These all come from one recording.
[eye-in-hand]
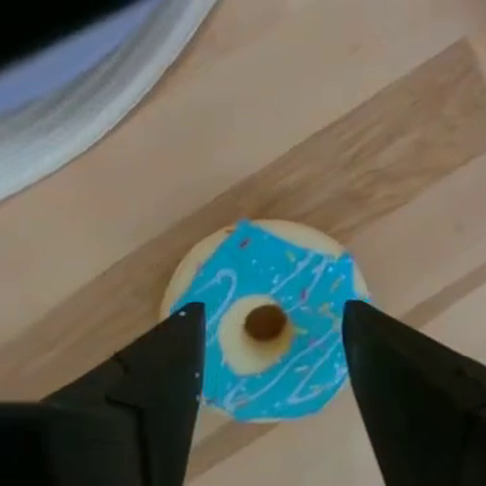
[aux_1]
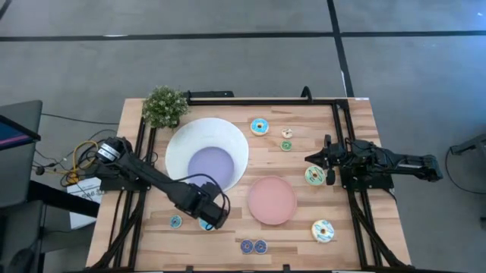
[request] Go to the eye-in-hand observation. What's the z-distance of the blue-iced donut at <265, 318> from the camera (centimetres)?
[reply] 17.2 centimeters
